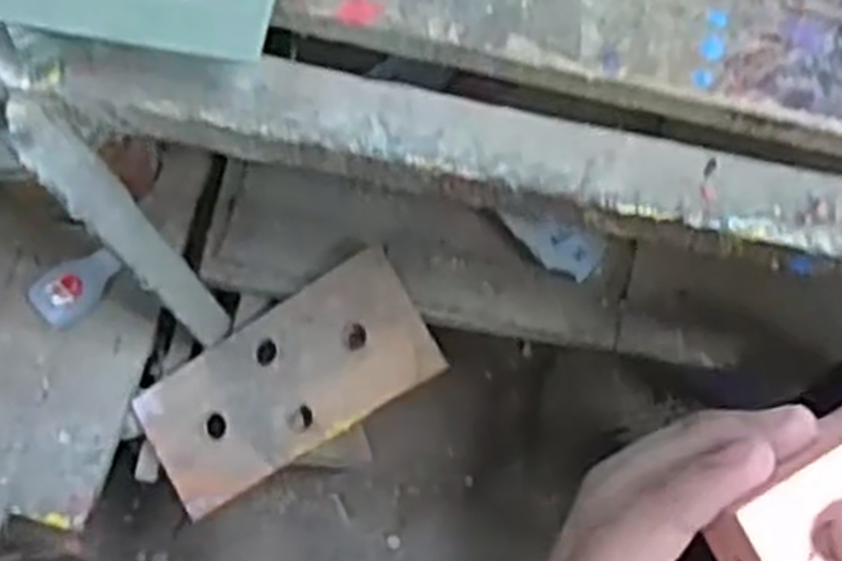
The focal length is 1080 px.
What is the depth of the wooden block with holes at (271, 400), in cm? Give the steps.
Endpoints: (159, 466), (413, 304)
Actual span ~ 19.0 cm
Span in pixels = sqrt((413 - 159)**2 + (466 - 304)**2) = 301 px
Distance = focal length * actual span / span in pixels = 1080 * 19.0 / 301 = 68.2 cm
